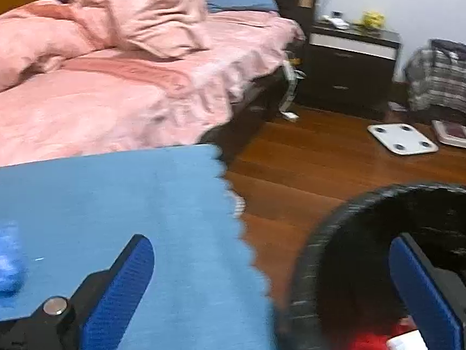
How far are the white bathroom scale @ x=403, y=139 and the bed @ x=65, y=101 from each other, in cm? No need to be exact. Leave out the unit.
150
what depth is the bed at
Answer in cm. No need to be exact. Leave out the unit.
69
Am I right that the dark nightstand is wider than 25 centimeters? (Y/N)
Y
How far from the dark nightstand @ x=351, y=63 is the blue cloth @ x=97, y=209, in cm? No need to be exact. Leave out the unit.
160
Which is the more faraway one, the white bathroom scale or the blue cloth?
white bathroom scale
